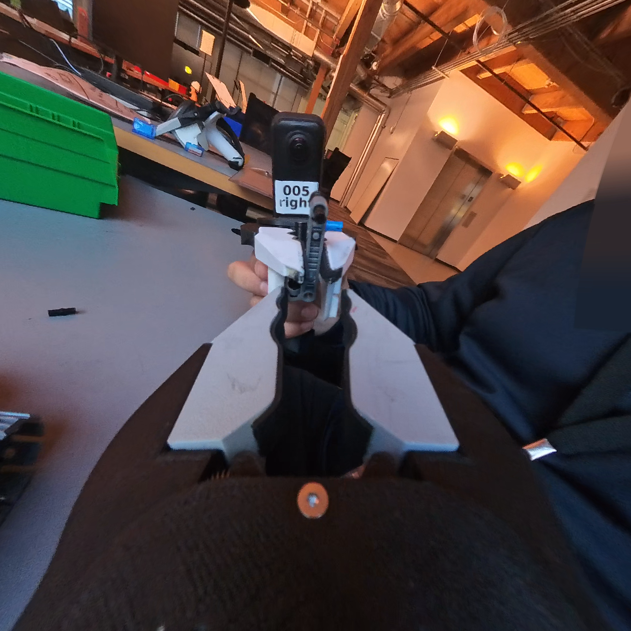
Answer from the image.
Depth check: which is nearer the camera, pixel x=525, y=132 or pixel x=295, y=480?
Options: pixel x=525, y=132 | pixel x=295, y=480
pixel x=295, y=480
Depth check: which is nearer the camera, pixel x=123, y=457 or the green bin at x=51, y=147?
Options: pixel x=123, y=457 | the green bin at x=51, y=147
pixel x=123, y=457
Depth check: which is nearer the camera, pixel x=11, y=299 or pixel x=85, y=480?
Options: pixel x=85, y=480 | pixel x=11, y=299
pixel x=85, y=480
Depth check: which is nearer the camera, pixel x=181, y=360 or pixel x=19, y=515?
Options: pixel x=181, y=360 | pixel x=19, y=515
pixel x=19, y=515
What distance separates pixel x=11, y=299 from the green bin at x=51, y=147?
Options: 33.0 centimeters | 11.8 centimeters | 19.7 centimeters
19.7 centimeters
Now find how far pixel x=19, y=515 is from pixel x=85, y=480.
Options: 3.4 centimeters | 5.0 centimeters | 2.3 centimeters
2.3 centimeters
